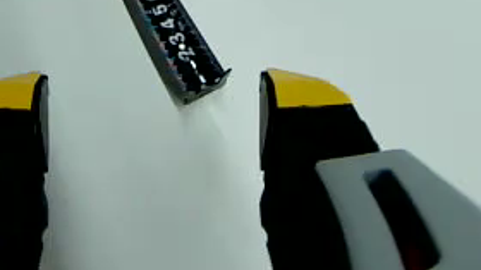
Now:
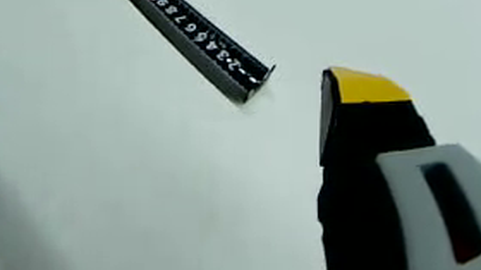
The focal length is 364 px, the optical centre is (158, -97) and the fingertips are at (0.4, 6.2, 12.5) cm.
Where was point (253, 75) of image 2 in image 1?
[203, 74]
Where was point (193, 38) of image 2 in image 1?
[149, 9]
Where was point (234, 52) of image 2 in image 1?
[191, 38]
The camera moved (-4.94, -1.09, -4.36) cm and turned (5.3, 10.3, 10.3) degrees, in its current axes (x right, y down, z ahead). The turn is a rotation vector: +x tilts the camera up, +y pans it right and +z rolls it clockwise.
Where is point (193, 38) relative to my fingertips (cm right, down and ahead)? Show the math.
In image 1: (149, 9)
Lens distortion: small
With the camera's turn undone = (149, 9) rotated by (-5.3, -10.3, -10.3) degrees = (105, 55)
Disparity in x = 105 - 193 = -88 px
Pixels from centre = 105 - 158 = -53 px
Depth = (focal length · move right - pixels from centre · move ahead) / disparity = (364 · (-4.94) - (-53) · (-4.36)) / (-88) = (-1798.16 - 231.08) / (-88) = -2029.24 / (-88) = 23.1 cm
Right of the camera ≈ 2.3 cm
Down from the camera ≈ 9.0 cm
From the fingertips = (right, down, depth) - fingertips = (2.3, 9.0, 23.1) - (0.4, 6.2, 12.5) = (1.9, 2.8, 10.6) cm
Would closing now pinch that exact spot? no
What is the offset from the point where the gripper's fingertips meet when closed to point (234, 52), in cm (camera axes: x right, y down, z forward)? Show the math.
In image 1: (191, 38)
Lens distortion: large, but it has little effect on this depth
With the camera's turn undone = (191, 38) rotated by (-5.3, -10.3, -10.3) degrees = (153, 74)
Disparity in x = 153 - 234 = -81 px
Pixels from centre = 153 - 158 = -5 px
Depth = (focal length · move right - pixels from centre · move ahead) / disparity = (364 · (-4.94) - (-5) · (-4.36)) / (-81) = (-1798.16 - 21.8) / (-81) = -1819.96 / (-81) = 22.5 cm
Right of the camera ≈ 5.1 cm
Down from the camera ≈ 9.9 cm
From the fingertips = (right, down, depth) - fingertips = (5.1, 9.9, 22.5) - (0.4, 6.2, 12.5) = (4.7, 3.7, 10.0) cm
Would closing now pinch that exact spot? no
